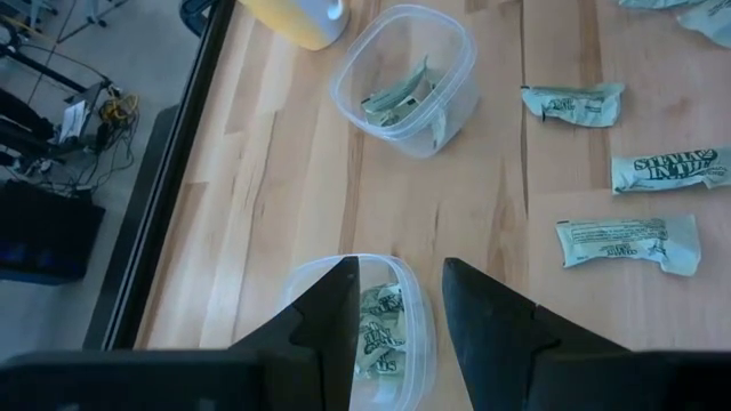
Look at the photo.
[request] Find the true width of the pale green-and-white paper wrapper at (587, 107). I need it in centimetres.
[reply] 2 centimetres or so.
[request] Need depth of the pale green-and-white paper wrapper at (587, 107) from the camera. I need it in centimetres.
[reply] It's roughly 21 centimetres from the lens.
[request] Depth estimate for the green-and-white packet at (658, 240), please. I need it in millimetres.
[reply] The depth is 172 millimetres.
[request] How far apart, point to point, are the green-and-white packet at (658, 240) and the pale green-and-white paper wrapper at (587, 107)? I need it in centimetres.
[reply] I'd say 8 centimetres.
